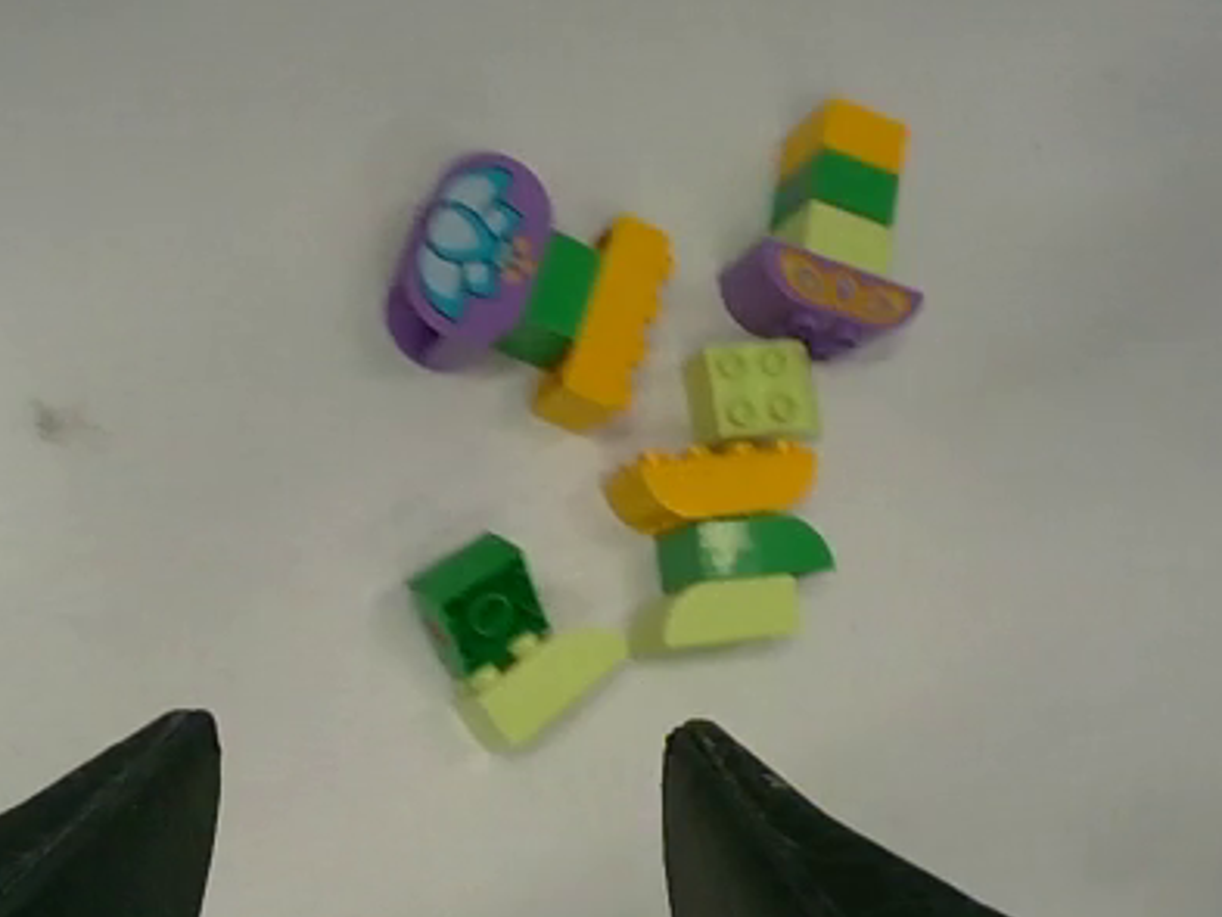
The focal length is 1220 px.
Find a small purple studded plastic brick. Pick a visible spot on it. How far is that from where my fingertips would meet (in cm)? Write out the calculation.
Where the fingertips would meet: pixel (430, 742), depth ~ 14.9 cm
Small purple studded plastic brick: pixel (782, 290), depth ~ 39.7 cm
Ahead = object depth - fingertip depth = 39.7 - 14.9 = 24.8 cm
Right of the fingertips ~ 10.6 cm
Down from the fingertips ~ -12.0 cm
Total distance = sqrt(ahead**2 + right**2 + down**2) = sqrt(24.8**2 + 10.6**2 + (-12.0)**2) = 29.5 cm
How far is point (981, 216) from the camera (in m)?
0.462
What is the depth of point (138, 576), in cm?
35.9
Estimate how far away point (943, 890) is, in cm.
9.3
